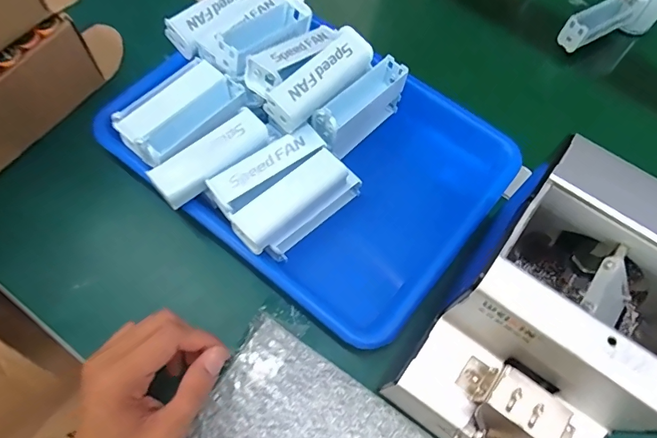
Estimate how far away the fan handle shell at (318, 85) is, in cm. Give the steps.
Endpoints: (272, 121), (364, 39)
Physical size ≈ 10.5 cm
Apparent size = sqrt((364 - 272)^2 + (121 - 39)^2) = 123 px
Focal length ≈ 420 px
Distance from the camera = focal length * physical size / apparent size = 420 * 10.5 / 123 = 35.9 cm
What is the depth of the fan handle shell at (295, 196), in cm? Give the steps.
Endpoints: (245, 245), (343, 162)
Physical size ≈ 11.0 cm
Apparent size = sqrt((343 - 245)^2 + (245 - 162)^2) = 128 px
Distance from the camera = focal length * physical size / apparent size = 420 * 11.0 / 128 = 36.1 cm
